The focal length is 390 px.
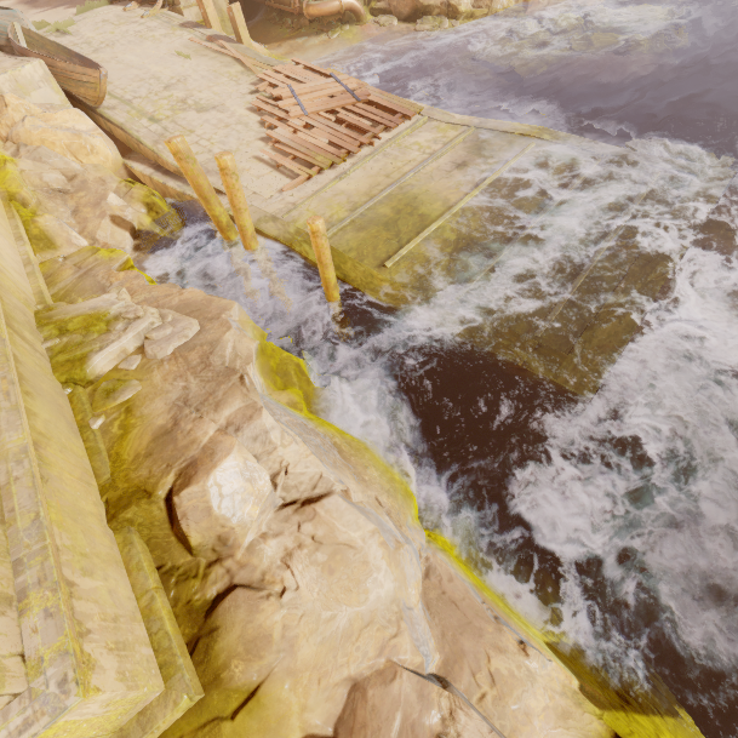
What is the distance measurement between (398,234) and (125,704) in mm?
7913

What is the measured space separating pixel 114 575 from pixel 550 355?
5.89 metres

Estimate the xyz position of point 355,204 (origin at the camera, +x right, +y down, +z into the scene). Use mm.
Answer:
(-309, -3772, 8955)

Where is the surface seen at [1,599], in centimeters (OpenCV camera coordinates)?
(-205, 128, 210)

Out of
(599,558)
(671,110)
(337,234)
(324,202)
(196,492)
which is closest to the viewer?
(196,492)

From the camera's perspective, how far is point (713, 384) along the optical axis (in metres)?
5.92

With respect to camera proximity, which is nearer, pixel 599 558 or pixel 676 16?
pixel 599 558

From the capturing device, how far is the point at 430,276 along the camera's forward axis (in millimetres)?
7335

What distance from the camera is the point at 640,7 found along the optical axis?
17.5m

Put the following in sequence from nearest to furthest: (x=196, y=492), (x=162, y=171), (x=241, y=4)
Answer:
(x=196, y=492) < (x=162, y=171) < (x=241, y=4)

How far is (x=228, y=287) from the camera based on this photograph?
917cm

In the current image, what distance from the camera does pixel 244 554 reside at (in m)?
3.36

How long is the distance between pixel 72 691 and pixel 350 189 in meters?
9.59

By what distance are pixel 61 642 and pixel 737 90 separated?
62.8 feet

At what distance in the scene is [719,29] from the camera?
15388 millimetres

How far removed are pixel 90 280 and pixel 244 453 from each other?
492 centimetres

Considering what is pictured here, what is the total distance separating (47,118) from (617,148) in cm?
1467

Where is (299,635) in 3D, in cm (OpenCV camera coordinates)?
(-53, 206, 295)

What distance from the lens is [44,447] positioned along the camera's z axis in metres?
3.26

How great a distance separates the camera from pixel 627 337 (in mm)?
6045

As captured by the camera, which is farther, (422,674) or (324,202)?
(324,202)

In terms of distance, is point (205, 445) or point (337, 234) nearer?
point (205, 445)

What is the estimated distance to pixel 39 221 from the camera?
804 cm
